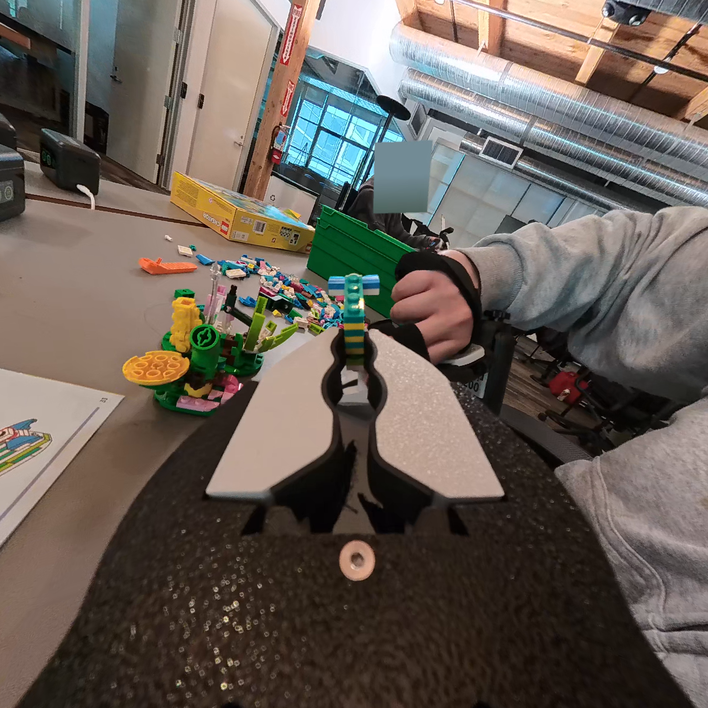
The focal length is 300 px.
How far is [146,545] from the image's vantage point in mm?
55

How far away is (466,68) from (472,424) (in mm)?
5426

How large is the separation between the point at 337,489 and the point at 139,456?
112 mm

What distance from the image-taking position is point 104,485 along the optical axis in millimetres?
137

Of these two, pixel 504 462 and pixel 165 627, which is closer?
pixel 165 627

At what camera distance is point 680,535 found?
0.535 feet

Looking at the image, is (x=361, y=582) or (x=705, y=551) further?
(x=705, y=551)

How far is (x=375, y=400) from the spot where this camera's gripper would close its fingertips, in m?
0.05

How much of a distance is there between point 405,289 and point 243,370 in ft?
0.49

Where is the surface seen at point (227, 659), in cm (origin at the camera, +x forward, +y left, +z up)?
(4.0, 1.7, -4.1)

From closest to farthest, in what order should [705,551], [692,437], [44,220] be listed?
[705,551]
[692,437]
[44,220]

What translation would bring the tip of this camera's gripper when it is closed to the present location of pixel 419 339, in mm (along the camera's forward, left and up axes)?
(86, -50, 2)

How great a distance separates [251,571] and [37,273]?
1.065 feet

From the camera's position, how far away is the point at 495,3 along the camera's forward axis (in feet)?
10.70

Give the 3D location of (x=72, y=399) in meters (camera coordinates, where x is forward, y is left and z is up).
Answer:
(0.164, 0.155, -0.025)

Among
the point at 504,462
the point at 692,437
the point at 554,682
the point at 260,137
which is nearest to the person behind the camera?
the point at 554,682

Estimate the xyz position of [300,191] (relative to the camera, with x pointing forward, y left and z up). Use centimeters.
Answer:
(424.2, 76.6, 232.5)

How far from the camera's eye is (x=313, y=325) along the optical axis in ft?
1.25

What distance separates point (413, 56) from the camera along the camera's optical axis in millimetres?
4018

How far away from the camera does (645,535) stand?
175 mm

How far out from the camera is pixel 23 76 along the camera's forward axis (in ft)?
8.48

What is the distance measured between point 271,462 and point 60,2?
177.29 inches

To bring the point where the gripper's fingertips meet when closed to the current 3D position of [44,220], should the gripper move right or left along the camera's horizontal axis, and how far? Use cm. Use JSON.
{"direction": "left", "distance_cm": 33.5}

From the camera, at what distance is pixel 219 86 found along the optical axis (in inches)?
149.01

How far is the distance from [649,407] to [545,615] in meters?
2.65

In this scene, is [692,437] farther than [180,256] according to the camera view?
No

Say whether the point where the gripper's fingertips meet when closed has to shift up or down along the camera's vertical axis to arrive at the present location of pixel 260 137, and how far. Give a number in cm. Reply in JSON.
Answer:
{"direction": "up", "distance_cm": 234.7}
